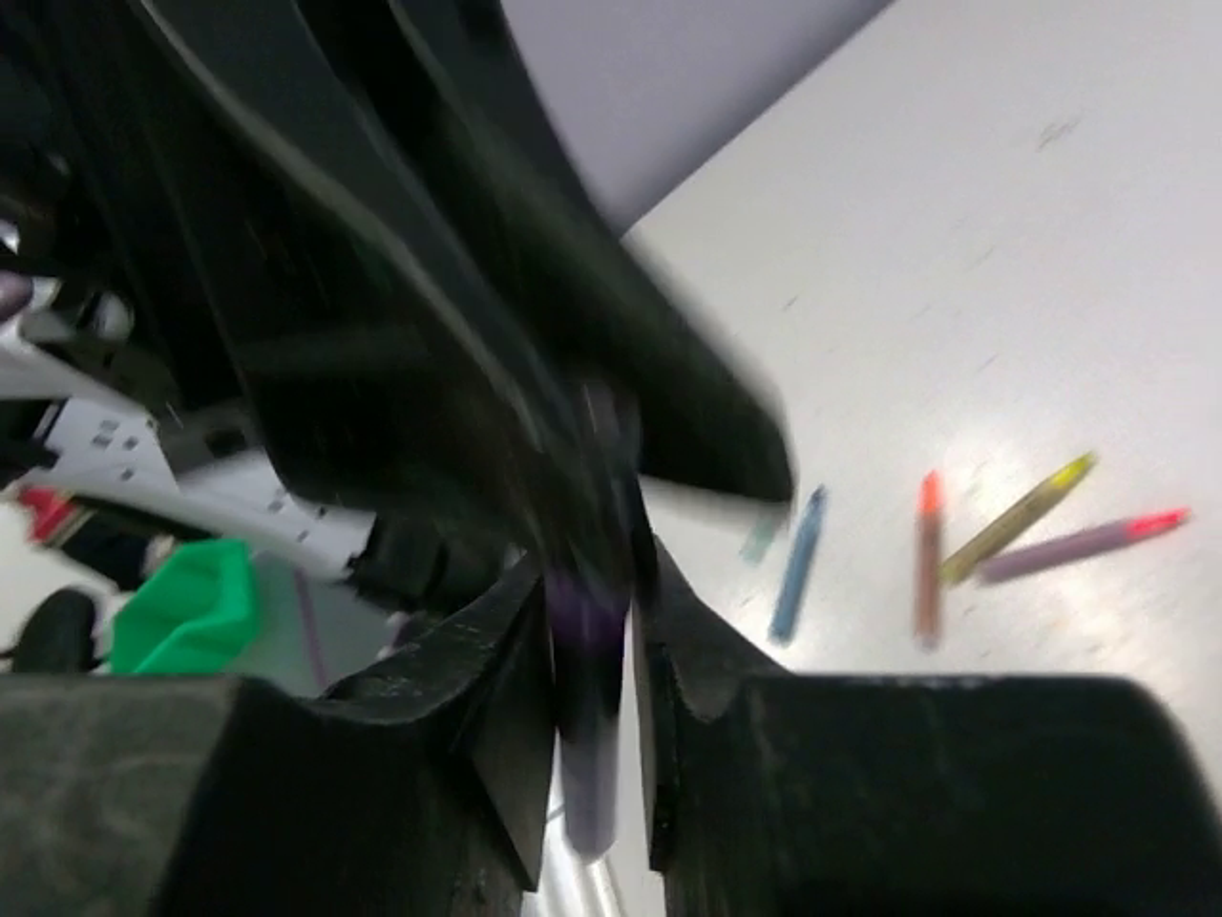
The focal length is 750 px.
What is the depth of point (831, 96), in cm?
67.5
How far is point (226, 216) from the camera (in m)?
0.111
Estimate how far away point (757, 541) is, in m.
0.528
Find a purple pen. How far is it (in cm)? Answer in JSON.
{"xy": [1114, 535], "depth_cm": 39.5}
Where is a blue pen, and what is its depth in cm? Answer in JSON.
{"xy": [812, 516], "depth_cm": 50.8}
